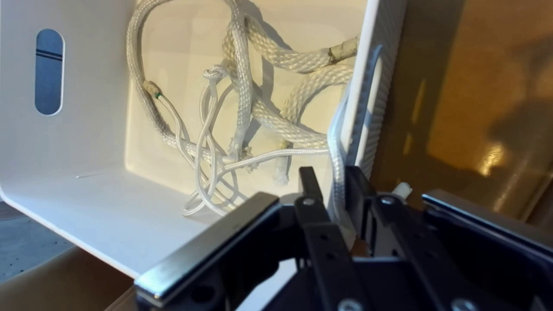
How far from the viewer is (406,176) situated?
296 millimetres

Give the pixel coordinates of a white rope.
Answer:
(338, 168)

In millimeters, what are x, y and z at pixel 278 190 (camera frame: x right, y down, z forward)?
(2, 39, 352)

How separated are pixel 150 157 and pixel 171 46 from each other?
6.03 inches

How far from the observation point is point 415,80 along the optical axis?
289 millimetres

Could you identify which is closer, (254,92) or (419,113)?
(419,113)

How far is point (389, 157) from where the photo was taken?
0.994 ft

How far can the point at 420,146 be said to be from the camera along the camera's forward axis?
0.948ft

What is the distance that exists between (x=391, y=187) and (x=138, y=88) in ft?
1.14

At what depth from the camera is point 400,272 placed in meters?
0.09

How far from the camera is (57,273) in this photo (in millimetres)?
351

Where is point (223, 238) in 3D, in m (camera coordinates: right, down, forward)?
(-0.017, 0.026, 0.099)

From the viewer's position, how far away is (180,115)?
0.42m

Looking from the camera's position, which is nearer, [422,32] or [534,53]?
[534,53]

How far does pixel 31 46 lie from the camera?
33.8 cm

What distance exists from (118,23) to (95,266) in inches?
12.04

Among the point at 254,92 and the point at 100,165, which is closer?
the point at 254,92

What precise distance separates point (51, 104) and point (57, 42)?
72 millimetres
